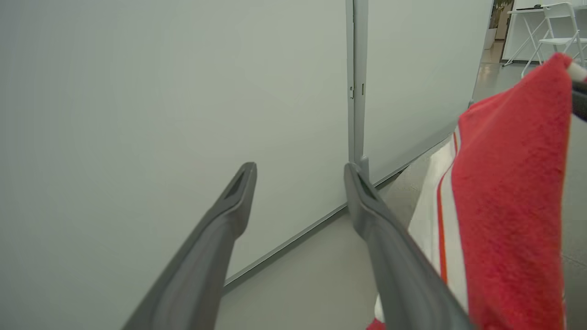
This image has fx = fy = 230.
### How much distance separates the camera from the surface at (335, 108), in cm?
67.2 centimetres

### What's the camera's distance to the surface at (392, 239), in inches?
2.8 inches

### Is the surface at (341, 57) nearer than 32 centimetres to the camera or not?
nope

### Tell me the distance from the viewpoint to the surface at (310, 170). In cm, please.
69.4 centimetres

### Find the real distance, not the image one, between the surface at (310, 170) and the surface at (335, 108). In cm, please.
20.0 centimetres

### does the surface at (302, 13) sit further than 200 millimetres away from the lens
yep

